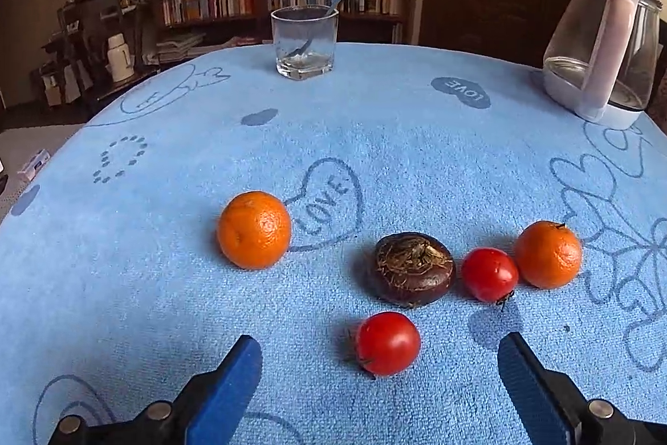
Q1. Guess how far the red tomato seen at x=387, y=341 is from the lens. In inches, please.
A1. 5.3 in

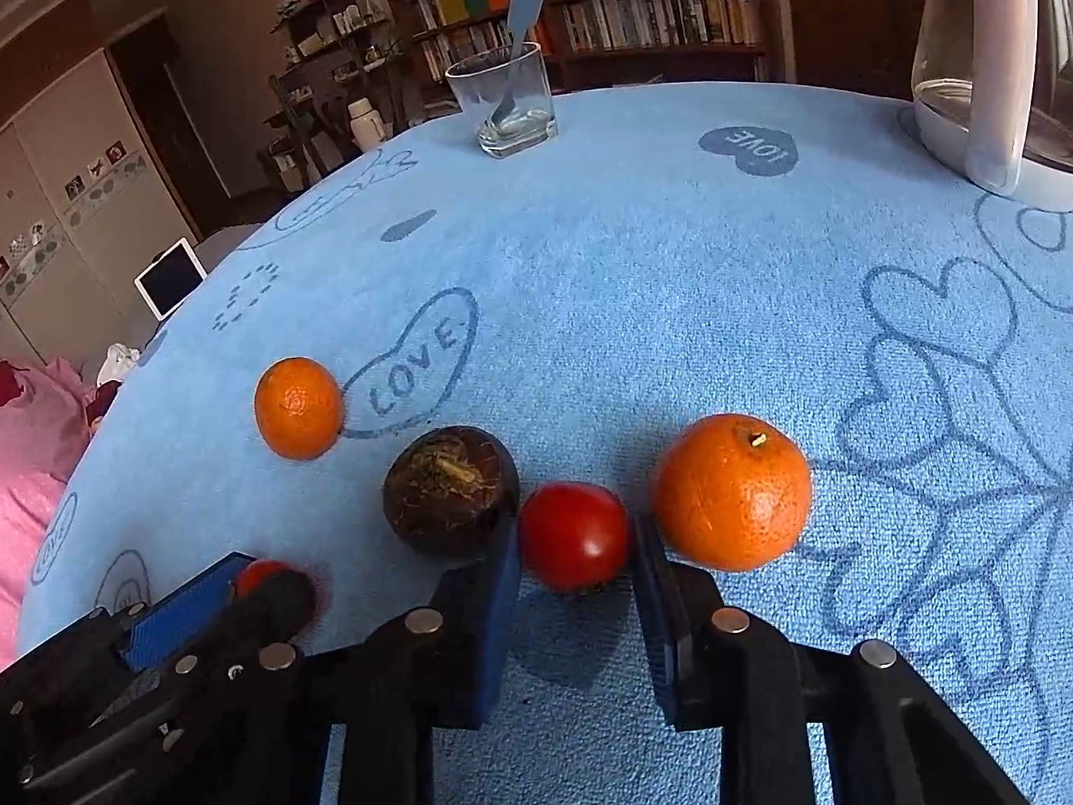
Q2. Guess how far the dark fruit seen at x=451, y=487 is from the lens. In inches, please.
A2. 5.1 in

